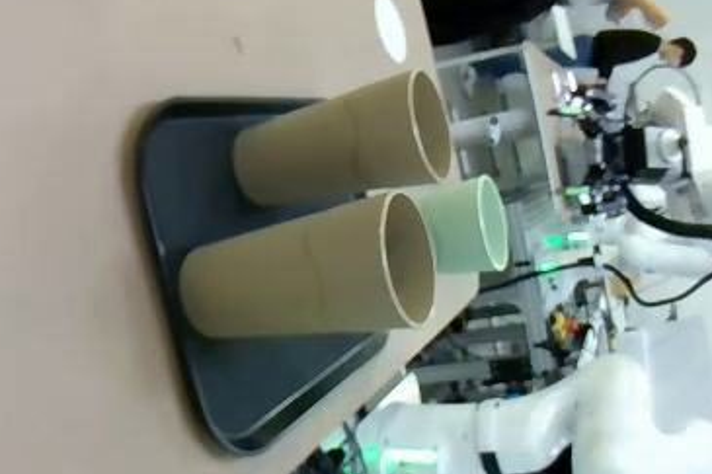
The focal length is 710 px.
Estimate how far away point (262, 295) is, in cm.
43.8
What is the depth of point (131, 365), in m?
0.42
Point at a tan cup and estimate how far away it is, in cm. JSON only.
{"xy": [381, 135], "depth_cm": 48.2}
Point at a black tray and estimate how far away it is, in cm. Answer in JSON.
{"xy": [254, 385], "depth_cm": 53.7}
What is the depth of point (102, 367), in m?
0.40
